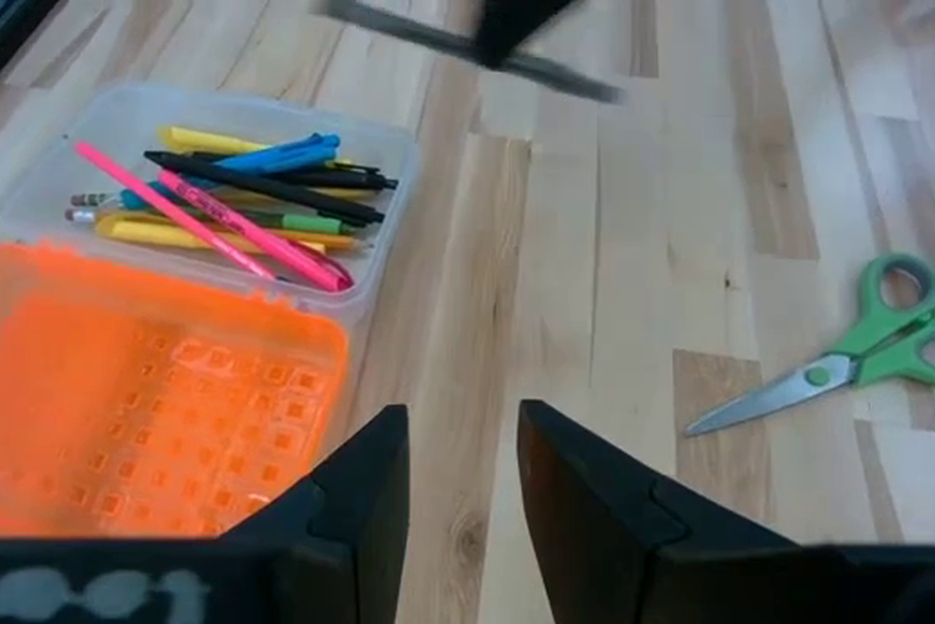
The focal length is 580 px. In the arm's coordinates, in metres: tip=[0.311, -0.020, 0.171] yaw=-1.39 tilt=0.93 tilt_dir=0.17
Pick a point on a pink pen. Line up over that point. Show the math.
Pink pen: pixel (279, 249)
Going straight down, the gripper lands at: (435, 593)
Error right in the image: about -0.084 m
Error up in the image: about 0.169 m
Image right, in the arm's axes = (cos(yaw), sin(yaw)) = (cos(-1.39), sin(-1.39)) = (0.180, -0.984)
Image up, in the arm's axes = (-sin(yaw), cos(yaw)) = (0.984, 0.180)
Move = error right * image right + error up * image up = -0.084 * (0.180, -0.984) + 0.169 * (0.984, 0.180) = (0.151, 0.113) m
Goal = tip + move = (0.311, -0.020) + (0.151, 0.113) = (0.462, 0.093) m
Length of the move = sqrt(0.151^2 + 0.113^2) = 0.189 m
Lined up already (within 0.02 m)? 0.189 >= 0.02, so no
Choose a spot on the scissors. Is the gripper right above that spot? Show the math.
Scissors: pixel (874, 353)
Going straight down, the gripper lands at: (435, 593)
Error right in the image: about 0.233 m
Error up in the image: about 0.113 m
Image right, in the arm's axes = (cos(yaw), sin(yaw)) = (cos(-1.39), sin(-1.39)) = (0.180, -0.984)
Image up, in the arm's axes = (-sin(yaw), cos(yaw)) = (0.984, 0.180)
Move = error right * image right + error up * image up = 0.233 * (0.180, -0.984) + 0.113 * (0.984, 0.180) = (0.153, -0.209) m
Goal = tip + move = (0.311, -0.020) + (0.153, -0.209) = (0.464, -0.229) m
Length of the move = sqrt(0.153^2 + (-0.209)^2) = 0.259 m
Lined up (within 0.02 m)? 0.259 >= 0.02, so no
